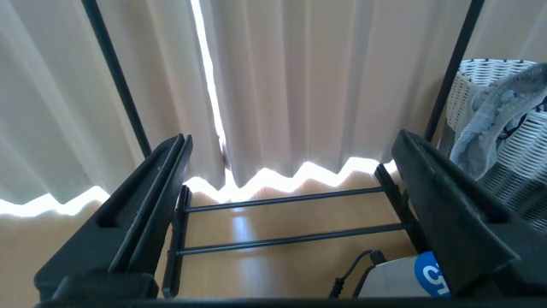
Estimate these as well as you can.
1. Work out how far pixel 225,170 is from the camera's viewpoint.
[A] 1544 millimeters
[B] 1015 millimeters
[B]
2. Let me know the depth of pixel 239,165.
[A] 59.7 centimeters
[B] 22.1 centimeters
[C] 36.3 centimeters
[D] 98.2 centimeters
[D]
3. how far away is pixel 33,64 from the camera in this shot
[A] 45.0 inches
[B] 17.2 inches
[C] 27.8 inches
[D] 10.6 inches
[C]
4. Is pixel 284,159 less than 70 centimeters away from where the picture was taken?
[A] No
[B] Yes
[A]
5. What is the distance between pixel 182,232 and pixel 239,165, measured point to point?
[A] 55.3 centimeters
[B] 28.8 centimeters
[B]
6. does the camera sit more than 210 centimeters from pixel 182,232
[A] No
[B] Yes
[A]
